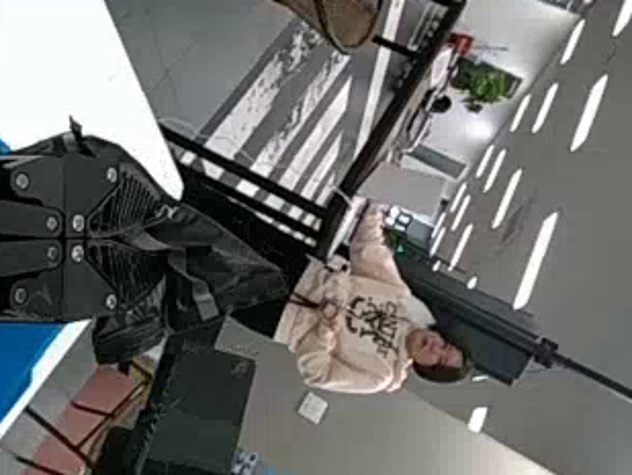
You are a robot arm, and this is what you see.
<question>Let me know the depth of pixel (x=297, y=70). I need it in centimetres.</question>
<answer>About 313.1 centimetres</answer>
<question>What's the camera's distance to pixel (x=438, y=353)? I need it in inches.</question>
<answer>About 62.4 inches</answer>
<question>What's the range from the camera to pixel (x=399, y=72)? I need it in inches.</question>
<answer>About 277.5 inches</answer>
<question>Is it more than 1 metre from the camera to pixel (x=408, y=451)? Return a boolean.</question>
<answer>True</answer>
